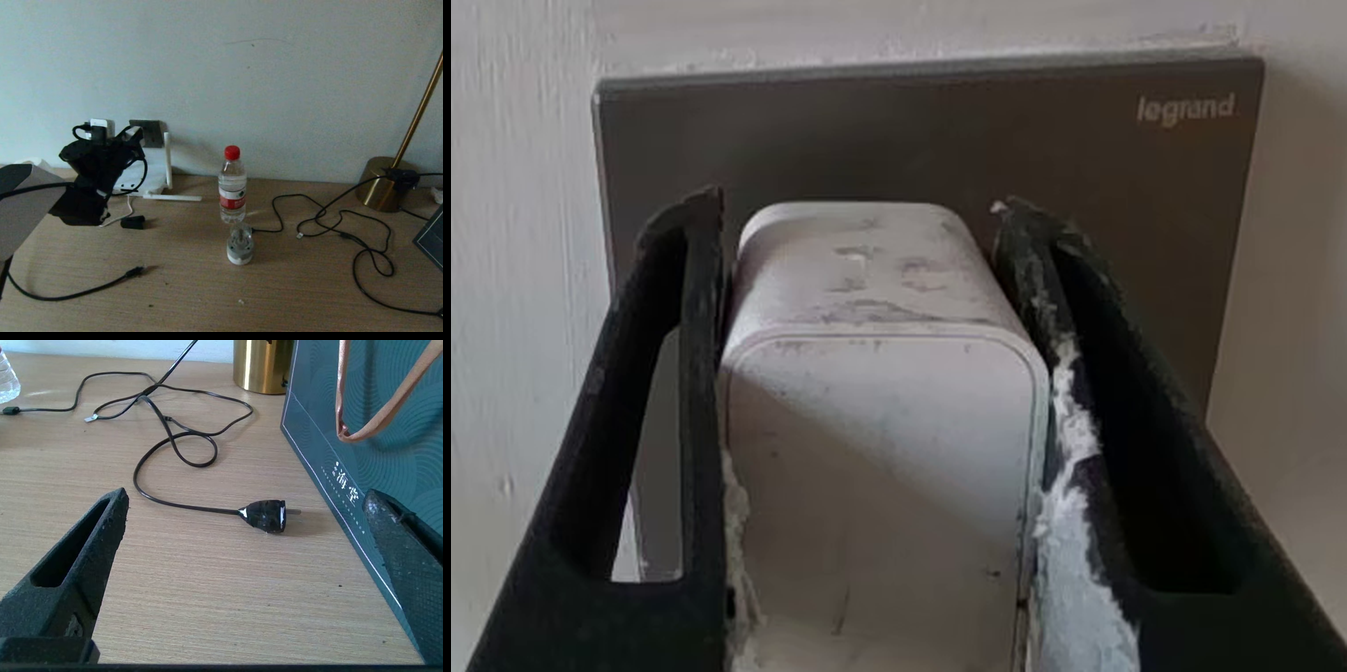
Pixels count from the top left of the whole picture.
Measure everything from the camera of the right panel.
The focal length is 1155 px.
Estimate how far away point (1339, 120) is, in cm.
15.5
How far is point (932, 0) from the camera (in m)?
0.145
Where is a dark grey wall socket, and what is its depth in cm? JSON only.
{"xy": [1132, 151], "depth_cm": 14.9}
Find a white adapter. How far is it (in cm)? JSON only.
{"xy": [877, 435], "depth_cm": 9.5}
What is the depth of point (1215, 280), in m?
0.159
